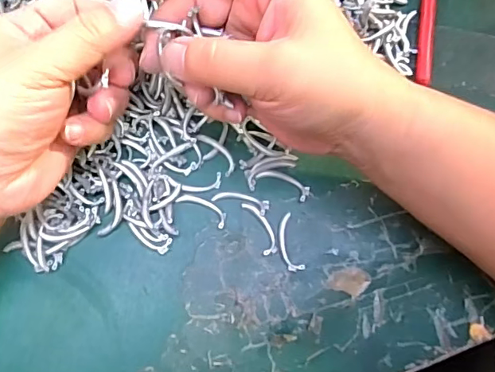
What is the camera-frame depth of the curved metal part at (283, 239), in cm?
25.8
